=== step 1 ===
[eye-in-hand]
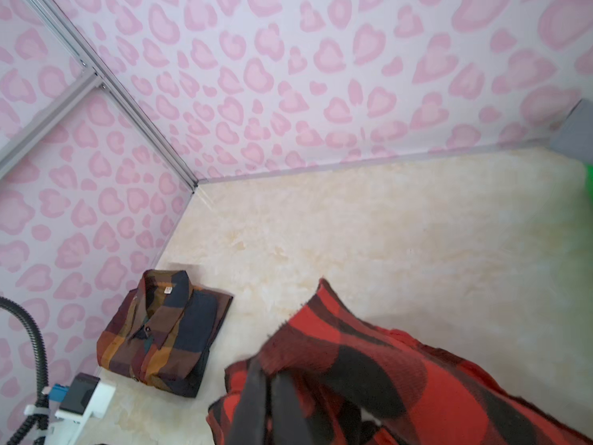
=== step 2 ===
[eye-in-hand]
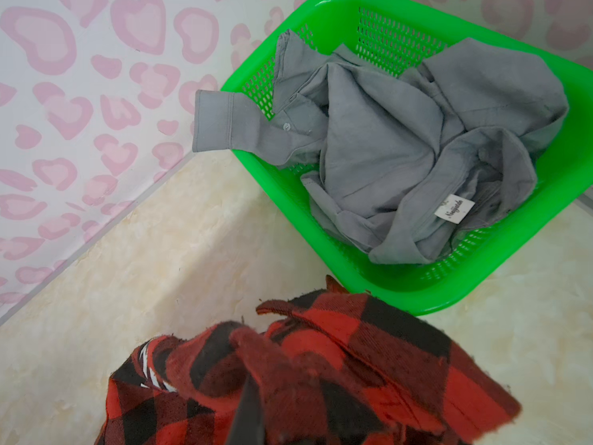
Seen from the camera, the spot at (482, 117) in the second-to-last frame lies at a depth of 55.4cm.
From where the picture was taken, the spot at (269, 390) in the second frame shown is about 7.0cm away.
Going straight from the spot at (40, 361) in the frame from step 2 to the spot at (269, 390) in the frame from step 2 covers 62.1cm.
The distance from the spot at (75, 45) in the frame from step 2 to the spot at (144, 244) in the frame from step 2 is 28.9cm.
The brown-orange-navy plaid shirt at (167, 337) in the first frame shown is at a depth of 52.5cm.
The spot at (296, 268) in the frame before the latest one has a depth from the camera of 56.1cm.
